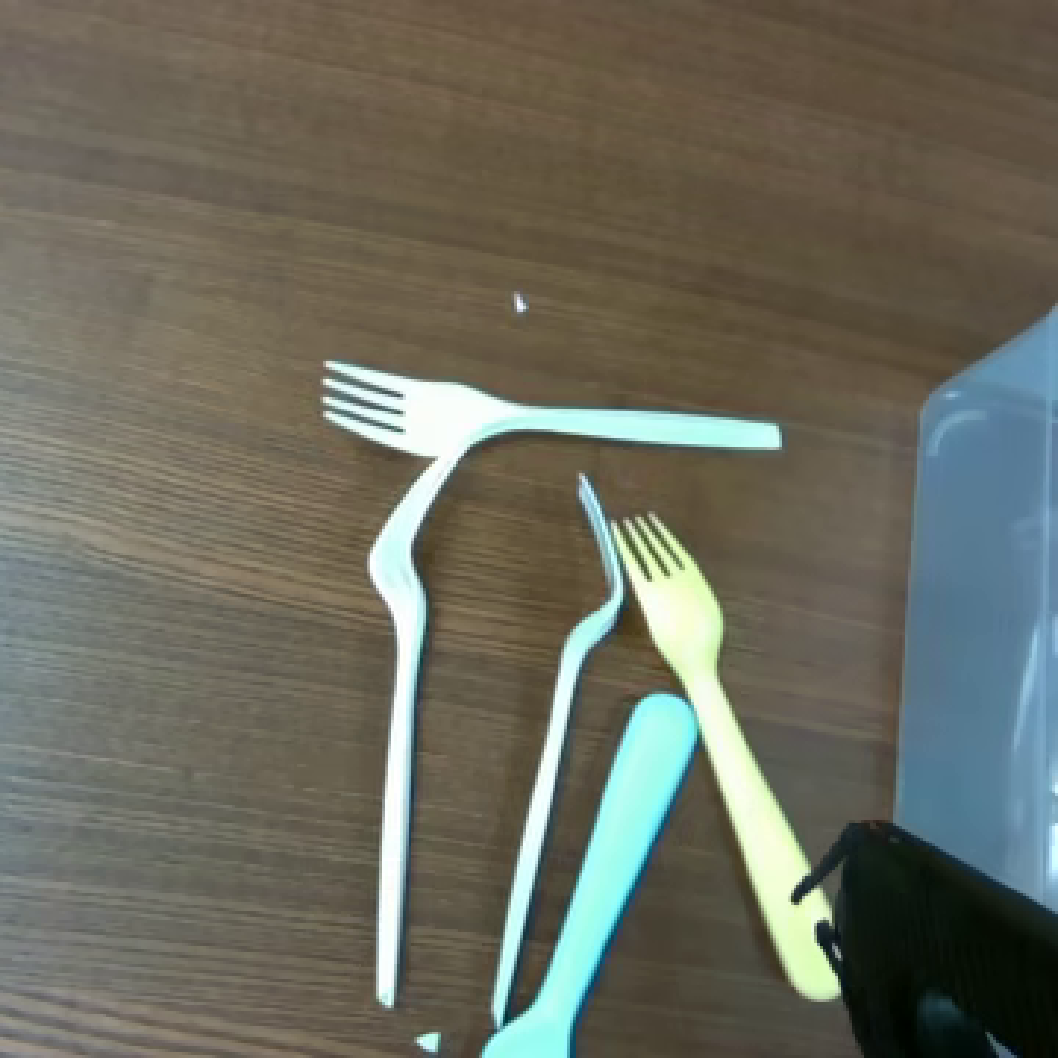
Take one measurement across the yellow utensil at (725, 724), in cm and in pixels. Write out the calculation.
True size ~ 16.0 cm
Endpoints: (644, 518), (833, 996)
Size in pixels = sqrt((833 - 644)**2 + (996 - 518)**2) = 514 px
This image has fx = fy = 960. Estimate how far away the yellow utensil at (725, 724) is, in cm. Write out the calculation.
Distance = focal length * true size / size in pixels = 960 * 16.0 / 514 = 29.9 cm
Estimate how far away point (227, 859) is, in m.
0.28
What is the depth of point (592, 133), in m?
0.37
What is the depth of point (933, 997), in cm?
8.0
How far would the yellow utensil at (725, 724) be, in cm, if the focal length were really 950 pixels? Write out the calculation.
Distance = focal length * true size / size in pixels = 950 * 16.0 / 514 = 29.6 cm
